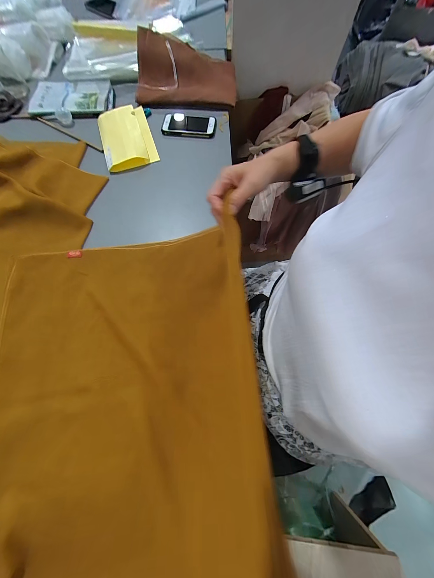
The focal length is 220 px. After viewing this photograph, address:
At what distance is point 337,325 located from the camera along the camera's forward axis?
8.18 inches

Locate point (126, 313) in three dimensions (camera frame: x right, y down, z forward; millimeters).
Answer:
(-174, 48, 418)

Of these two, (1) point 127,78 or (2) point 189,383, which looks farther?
(1) point 127,78

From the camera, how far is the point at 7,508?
310mm

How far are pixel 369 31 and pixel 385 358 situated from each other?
2344 mm

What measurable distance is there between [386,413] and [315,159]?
372 mm

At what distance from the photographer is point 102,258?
45.5 centimetres

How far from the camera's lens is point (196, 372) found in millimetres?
383

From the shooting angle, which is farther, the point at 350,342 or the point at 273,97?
the point at 273,97

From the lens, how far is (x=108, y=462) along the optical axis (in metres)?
0.339

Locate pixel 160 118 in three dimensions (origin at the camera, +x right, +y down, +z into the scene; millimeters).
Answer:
(-156, -468, 596)

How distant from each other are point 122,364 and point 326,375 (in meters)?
0.331

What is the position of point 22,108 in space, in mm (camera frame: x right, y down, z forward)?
(-519, -482, 579)

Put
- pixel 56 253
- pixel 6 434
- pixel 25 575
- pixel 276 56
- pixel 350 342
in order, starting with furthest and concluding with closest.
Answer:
pixel 276 56
pixel 56 253
pixel 6 434
pixel 25 575
pixel 350 342

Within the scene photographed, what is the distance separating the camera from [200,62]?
0.615 meters

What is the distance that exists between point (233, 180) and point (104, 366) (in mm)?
384

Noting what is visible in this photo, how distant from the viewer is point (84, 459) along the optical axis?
341mm

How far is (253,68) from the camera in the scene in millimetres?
599

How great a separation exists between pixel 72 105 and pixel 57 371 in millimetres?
656

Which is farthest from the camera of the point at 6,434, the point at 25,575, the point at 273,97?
the point at 273,97

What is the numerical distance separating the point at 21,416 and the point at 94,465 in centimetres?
14.7

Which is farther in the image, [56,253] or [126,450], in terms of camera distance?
[56,253]

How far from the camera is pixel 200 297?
406 mm
